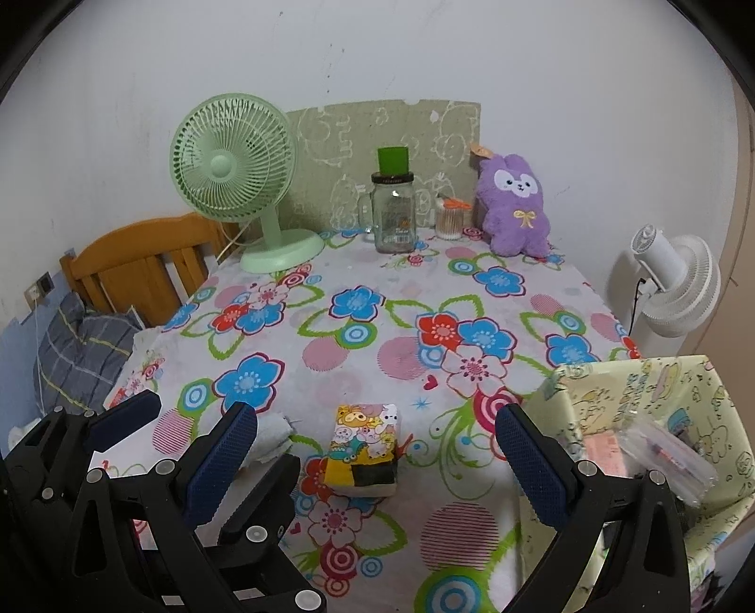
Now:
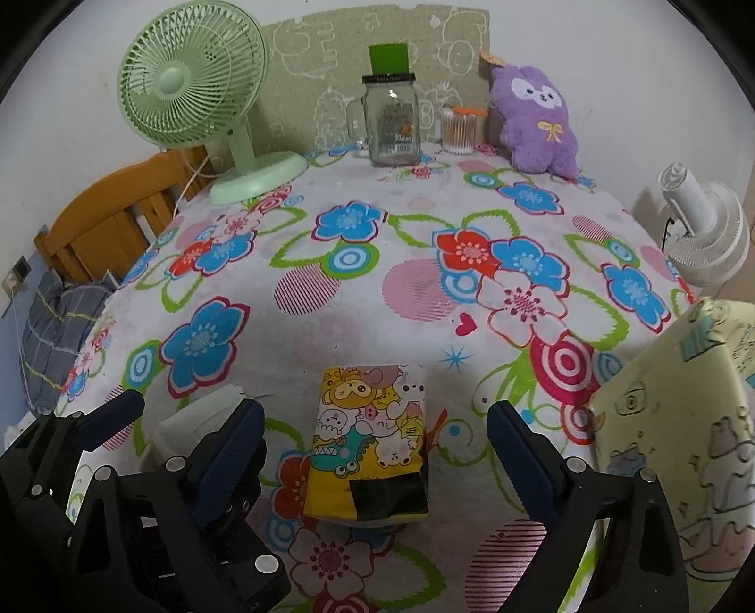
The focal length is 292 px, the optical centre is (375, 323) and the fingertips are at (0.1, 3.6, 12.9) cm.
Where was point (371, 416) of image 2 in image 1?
[365, 431]
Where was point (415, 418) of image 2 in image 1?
[390, 433]
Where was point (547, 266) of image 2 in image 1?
[499, 340]
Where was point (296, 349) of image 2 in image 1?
[318, 394]
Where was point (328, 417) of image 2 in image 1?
[340, 431]
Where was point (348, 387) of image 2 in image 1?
[353, 415]
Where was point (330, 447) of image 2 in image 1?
[341, 447]
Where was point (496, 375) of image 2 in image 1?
[447, 415]
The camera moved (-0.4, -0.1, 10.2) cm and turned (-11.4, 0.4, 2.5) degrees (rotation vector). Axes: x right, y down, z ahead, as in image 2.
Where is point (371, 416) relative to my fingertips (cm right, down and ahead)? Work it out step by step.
Same point in image 1: (365, 431)
Lens distortion: too large to triangulate
Depth by eye ≈ 12.4 cm
Right of the camera ≈ -0.2 cm
Down from the camera ≈ 4.1 cm
From the fingertips = (right, down, depth) - fingertips = (-0.2, 4.1, 12.4) - (0.1, 3.6, 12.9) = (-0.3, 0.5, -0.5) cm
Would closing now pinch that exact spot? yes
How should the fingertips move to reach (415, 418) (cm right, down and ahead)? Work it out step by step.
Same point in image 1: (390, 433)
Lens distortion: too large to triangulate
Depth by eye ≈ 12.1 cm
Right of the camera ≈ 1.7 cm
Down from the camera ≈ 4.1 cm
From the fingertips = (right, down, depth) - fingertips = (1.7, 4.1, 12.1) - (0.1, 3.6, 12.9) = (1.6, 0.5, -0.8) cm
Would closing now pinch that exact spot? yes
